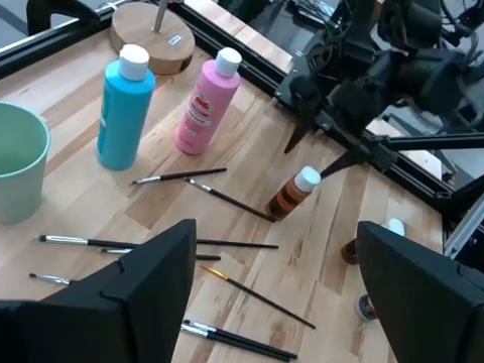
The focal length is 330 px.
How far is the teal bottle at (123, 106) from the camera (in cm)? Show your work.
Physical span ~ 4.4 cm
Edges: (103, 105), (147, 109)
Span in the image = sqrt((147 - 103)**2 + (109 - 105)**2) = 44 px
Distance = focal length * physical span / span in the image = 330 * 4.4 / 44 = 33.0 cm
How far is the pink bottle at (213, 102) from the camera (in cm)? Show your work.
Physical span ~ 4.6 cm
Edges: (192, 94), (227, 108)
Span in the image = sqrt((227 - 192)**2 + (108 - 94)**2) = 38 px
Distance = focal length * physical span / span in the image = 330 * 4.6 / 38 = 39.9 cm
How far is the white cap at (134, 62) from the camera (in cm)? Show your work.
Physical span ~ 3.4 cm
Edges: (134, 44), (134, 80)
Span in the image = 80 - 44 = 36 px
Distance = focal length * physical span / span in the image = 330 * 3.4 / 36 = 31.2 cm
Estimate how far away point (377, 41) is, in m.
0.525
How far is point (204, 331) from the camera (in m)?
0.356
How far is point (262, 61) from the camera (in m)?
0.681
